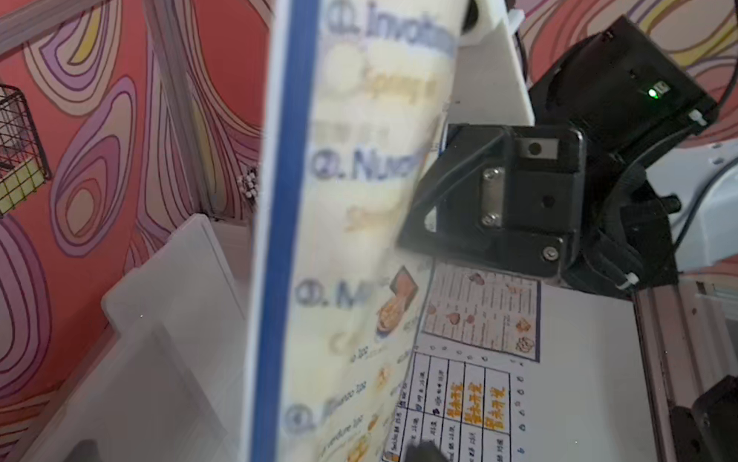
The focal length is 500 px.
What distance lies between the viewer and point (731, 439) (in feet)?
1.73

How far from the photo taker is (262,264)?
74mm

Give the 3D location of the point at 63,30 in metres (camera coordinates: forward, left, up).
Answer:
(0.582, 0.409, 0.253)

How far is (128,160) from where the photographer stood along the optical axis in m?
0.76

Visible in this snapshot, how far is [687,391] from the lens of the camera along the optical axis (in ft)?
2.31

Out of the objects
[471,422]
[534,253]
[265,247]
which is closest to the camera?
[265,247]

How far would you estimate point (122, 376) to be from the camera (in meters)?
0.35

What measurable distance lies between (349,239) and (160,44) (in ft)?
2.69

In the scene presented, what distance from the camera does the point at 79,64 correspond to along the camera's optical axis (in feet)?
2.03

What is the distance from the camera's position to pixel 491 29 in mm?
248

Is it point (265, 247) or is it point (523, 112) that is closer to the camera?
point (265, 247)

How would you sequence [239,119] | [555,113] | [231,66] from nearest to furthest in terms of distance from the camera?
[555,113] < [231,66] < [239,119]

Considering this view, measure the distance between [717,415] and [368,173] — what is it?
0.57m

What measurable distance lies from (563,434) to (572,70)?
451mm

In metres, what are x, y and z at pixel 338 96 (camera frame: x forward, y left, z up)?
(0.071, 0.005, 0.018)

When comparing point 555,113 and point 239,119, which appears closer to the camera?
point 555,113

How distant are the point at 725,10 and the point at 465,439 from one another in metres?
0.52

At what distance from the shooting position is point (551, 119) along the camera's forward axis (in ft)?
1.11

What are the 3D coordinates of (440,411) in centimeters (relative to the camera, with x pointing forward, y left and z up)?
(66.3, -7.7, -20.2)

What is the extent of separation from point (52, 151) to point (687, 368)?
85.1 cm

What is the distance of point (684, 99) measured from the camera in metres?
0.33

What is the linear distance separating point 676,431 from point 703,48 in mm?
398

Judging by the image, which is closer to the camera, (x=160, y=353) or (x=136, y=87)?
(x=160, y=353)
